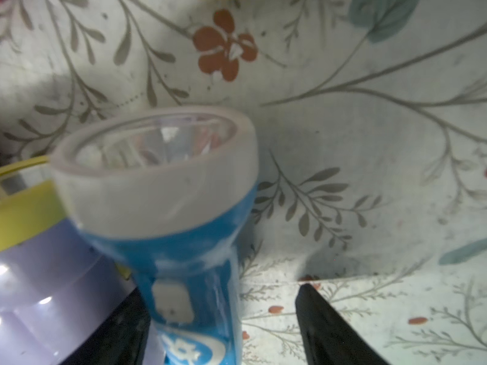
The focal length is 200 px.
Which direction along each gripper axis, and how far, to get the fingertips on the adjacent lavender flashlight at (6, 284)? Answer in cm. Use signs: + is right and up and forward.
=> (-6.2, 3.8, -2.5)
